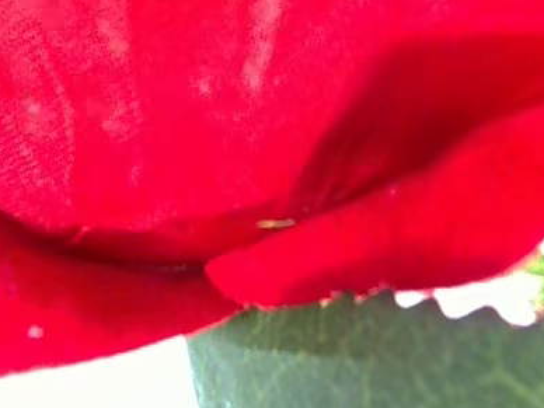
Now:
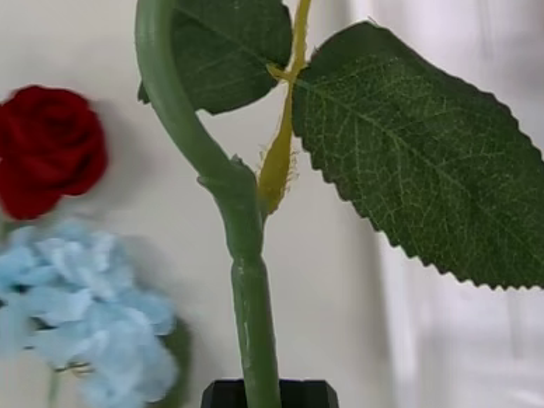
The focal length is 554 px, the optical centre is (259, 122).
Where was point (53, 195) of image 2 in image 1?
out of view
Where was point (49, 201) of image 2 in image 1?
out of view
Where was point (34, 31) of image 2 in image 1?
out of view
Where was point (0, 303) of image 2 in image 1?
out of view
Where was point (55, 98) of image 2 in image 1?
out of view
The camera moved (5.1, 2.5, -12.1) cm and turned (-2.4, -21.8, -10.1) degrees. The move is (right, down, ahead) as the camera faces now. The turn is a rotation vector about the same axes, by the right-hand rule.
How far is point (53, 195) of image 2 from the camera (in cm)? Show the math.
Match in image 1: out of view, so can't triangulate
Depth ≈ 39.4 cm
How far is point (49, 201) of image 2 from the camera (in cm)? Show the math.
Match in image 1: out of view, so can't triangulate
Depth ≈ 39.4 cm
